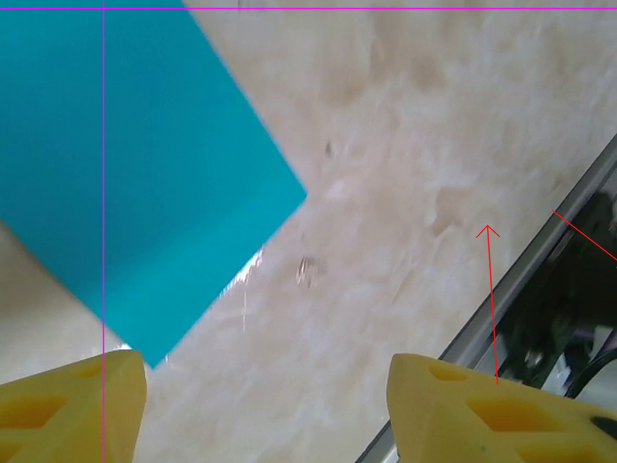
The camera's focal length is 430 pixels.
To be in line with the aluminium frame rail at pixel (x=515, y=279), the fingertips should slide 179 mm to the right.
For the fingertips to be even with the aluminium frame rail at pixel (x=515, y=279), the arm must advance 186 mm.
